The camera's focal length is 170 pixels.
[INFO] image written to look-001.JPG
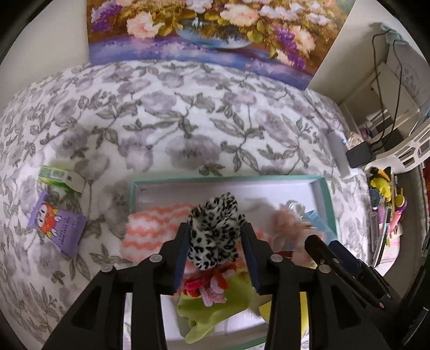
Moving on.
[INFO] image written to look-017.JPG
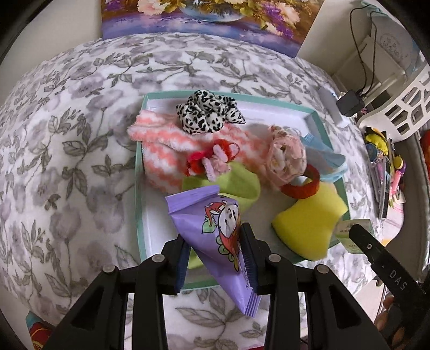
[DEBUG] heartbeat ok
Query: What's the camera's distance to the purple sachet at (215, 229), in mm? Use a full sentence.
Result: The depth of the purple sachet at (215, 229) is 90 millimetres.
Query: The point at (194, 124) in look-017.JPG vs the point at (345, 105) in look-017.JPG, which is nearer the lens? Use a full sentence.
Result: Depth-wise, of the point at (194, 124) in look-017.JPG and the point at (345, 105) in look-017.JPG, the nearer is the point at (194, 124) in look-017.JPG.
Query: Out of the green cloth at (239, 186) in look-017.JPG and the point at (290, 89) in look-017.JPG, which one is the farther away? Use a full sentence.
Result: Of the green cloth at (239, 186) in look-017.JPG and the point at (290, 89) in look-017.JPG, the one farther from the camera is the point at (290, 89) in look-017.JPG.
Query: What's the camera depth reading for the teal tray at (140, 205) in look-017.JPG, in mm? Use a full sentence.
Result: The camera is separated from the teal tray at (140, 205) in look-017.JPG by 154 millimetres.
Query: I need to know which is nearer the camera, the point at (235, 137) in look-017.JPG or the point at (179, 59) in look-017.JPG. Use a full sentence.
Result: Of the point at (235, 137) in look-017.JPG and the point at (179, 59) in look-017.JPG, the one in front from the camera's view is the point at (235, 137) in look-017.JPG.
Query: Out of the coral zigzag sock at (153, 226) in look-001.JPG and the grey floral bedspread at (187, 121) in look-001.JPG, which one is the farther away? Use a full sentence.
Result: Of the coral zigzag sock at (153, 226) in look-001.JPG and the grey floral bedspread at (187, 121) in look-001.JPG, the camera is farther from the grey floral bedspread.
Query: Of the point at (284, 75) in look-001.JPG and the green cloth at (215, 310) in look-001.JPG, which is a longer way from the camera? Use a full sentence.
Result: Of the two, the point at (284, 75) in look-001.JPG and the green cloth at (215, 310) in look-001.JPG, the farther is the point at (284, 75) in look-001.JPG.
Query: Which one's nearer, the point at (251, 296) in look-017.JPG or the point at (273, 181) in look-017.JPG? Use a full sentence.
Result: Depth-wise, of the point at (251, 296) in look-017.JPG and the point at (273, 181) in look-017.JPG, the nearer is the point at (251, 296) in look-017.JPG.
